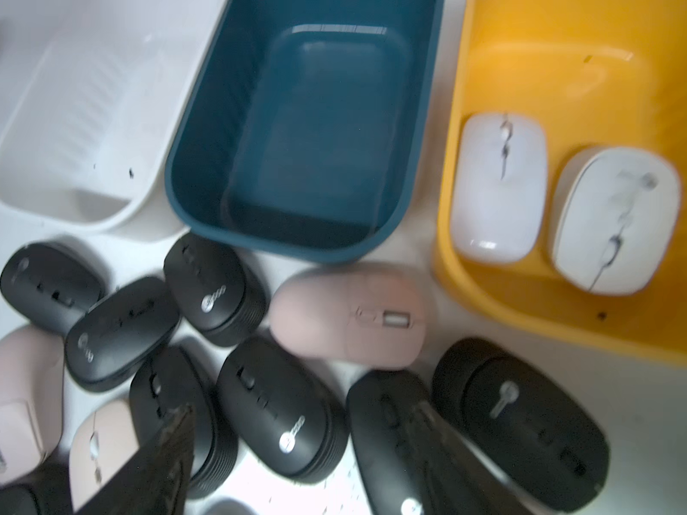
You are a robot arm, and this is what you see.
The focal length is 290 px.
Sweeping your eyes across this photo in one direction, from which side, left or right, should you start so that the white mouse seen at <499, 197> is seen before the pink mouse seen at <353, 315>?
Right.

Would the white mouse seen at <499, 197> survive a crop that discards everything to the left of the gripper?
Yes.

